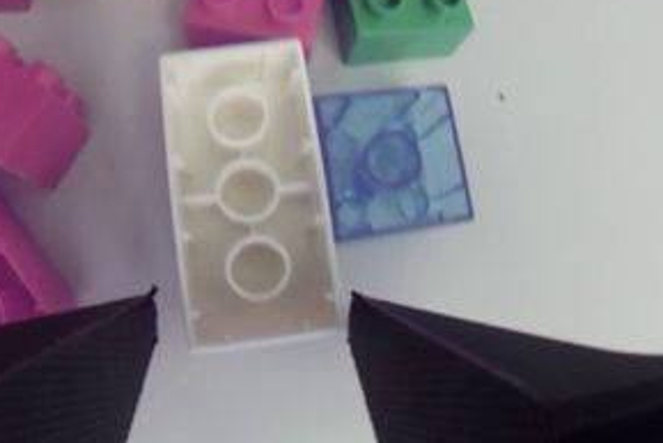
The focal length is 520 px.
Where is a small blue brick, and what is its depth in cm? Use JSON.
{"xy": [388, 136], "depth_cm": 11.0}
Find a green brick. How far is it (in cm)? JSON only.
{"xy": [400, 3], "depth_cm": 11.5}
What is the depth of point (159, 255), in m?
0.124
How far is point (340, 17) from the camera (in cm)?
13.0
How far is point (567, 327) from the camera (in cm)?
12.2
